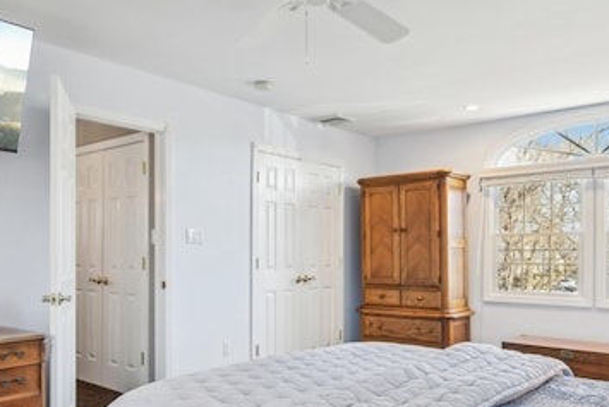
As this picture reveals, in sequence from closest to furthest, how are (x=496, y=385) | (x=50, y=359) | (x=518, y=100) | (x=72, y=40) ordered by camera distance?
(x=496, y=385), (x=50, y=359), (x=72, y=40), (x=518, y=100)

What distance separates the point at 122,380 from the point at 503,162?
4096 millimetres

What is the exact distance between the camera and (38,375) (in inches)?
105

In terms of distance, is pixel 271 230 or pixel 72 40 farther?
pixel 271 230

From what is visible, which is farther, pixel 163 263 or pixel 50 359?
pixel 163 263

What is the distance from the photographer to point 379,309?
5417 millimetres

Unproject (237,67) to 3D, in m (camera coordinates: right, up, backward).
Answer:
(-0.48, 0.94, -3.91)

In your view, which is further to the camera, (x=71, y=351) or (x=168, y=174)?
(x=168, y=174)

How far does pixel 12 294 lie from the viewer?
3.12 meters

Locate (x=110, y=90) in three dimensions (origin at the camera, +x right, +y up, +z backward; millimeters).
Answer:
(-1338, 771, -3760)

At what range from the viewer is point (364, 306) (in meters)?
5.57

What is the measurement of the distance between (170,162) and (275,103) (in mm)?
1194

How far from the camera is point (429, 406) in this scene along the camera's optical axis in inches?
61.6

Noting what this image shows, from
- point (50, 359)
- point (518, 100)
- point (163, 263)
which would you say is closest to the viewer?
point (50, 359)

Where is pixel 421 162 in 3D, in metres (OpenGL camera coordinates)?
(1.22, 0.42, -6.02)

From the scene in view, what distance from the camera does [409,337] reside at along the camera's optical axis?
518cm

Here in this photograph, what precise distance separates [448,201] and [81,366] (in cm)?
378

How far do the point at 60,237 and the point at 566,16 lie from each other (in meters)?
3.00

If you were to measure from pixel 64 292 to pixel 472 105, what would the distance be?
3.69m

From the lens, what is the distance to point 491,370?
2.09m

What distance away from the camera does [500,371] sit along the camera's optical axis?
2.07 metres

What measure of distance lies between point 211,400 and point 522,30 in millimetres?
2829

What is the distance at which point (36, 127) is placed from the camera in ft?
10.9
